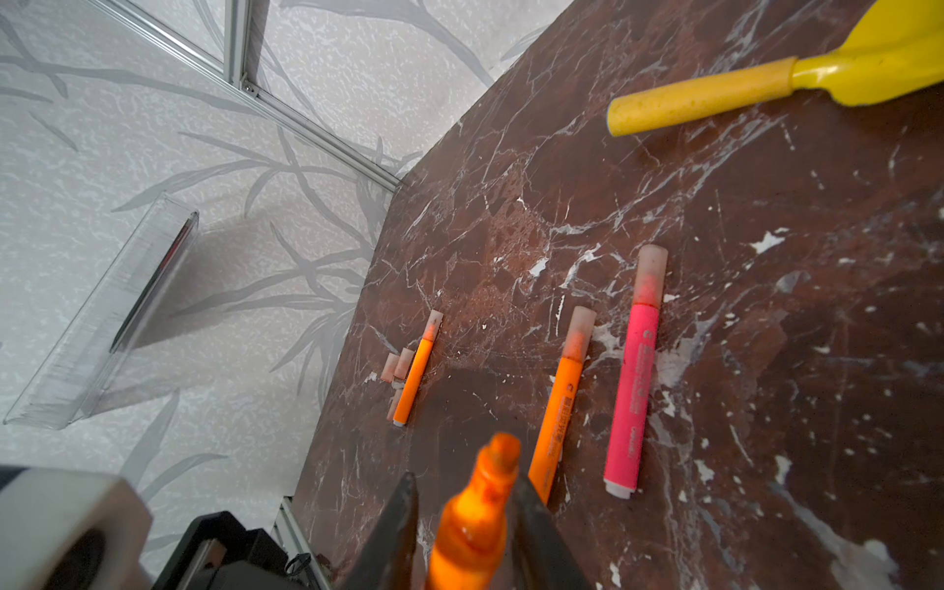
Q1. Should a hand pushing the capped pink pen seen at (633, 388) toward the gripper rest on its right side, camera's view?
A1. yes

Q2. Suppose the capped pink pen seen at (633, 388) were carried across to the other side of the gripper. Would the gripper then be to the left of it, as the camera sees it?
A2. no

